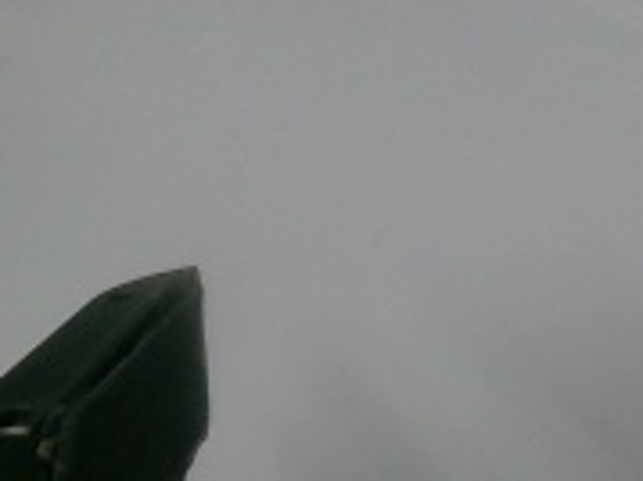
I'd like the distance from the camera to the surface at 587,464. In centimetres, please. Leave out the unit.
14.8

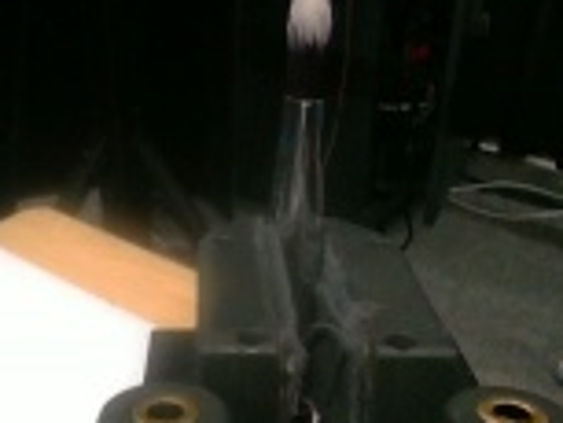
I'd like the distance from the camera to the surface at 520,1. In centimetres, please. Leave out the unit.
212.5

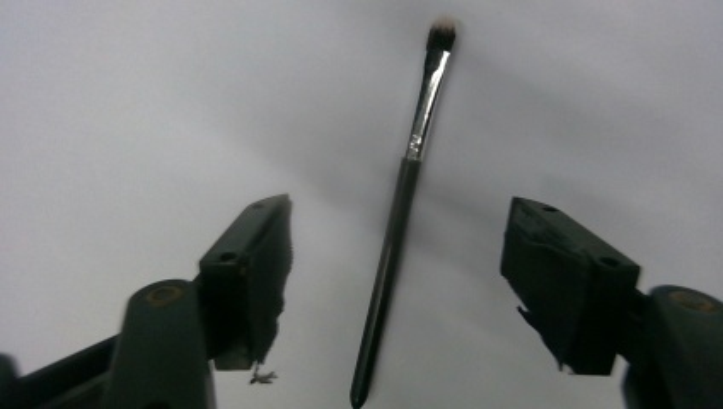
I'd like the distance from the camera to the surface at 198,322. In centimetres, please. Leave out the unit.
6.0

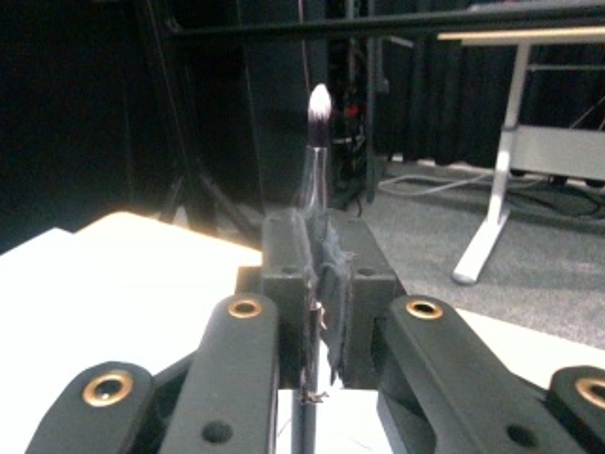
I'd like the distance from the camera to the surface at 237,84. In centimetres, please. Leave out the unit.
142.4

